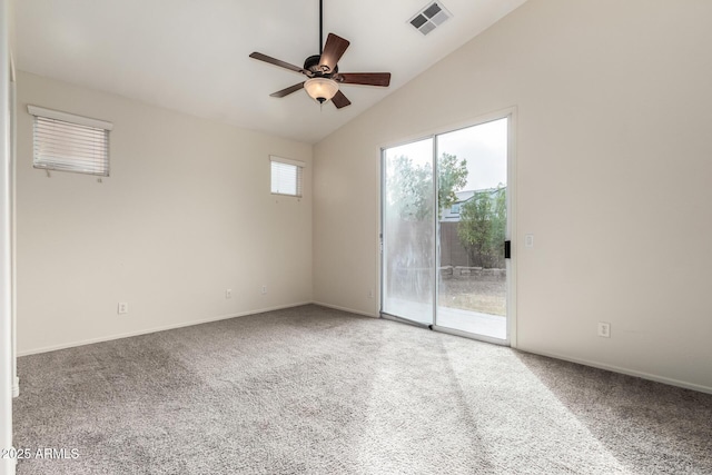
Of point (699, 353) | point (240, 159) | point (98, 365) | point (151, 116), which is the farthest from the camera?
point (240, 159)

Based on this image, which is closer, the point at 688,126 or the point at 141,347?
the point at 688,126

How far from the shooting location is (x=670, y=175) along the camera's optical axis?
8.35ft

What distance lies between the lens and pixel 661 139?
2.58 m

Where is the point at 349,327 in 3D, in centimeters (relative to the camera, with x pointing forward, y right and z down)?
(417, -8, 112)

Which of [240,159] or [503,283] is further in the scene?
[240,159]

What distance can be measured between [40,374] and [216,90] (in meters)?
3.17

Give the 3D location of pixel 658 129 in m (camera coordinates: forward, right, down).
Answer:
(2.59, 2.33, -0.83)

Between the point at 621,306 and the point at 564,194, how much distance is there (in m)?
1.05

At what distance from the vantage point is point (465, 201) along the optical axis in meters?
3.79

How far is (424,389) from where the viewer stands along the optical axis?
2482 mm

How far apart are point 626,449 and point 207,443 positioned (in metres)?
2.25

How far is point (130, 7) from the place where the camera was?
8.83 ft

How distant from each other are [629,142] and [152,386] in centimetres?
420

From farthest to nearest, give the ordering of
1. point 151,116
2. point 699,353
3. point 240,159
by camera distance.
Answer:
1. point 240,159
2. point 151,116
3. point 699,353

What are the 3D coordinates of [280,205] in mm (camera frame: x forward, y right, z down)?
(5227, -1169, -502)

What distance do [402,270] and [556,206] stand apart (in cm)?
200

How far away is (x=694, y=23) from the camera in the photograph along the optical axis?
8.05 feet

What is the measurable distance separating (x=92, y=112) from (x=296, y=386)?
351 centimetres

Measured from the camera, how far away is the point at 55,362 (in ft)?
9.85

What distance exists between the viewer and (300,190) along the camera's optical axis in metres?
5.50

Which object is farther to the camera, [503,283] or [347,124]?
[347,124]

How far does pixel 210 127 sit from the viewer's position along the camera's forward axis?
444cm
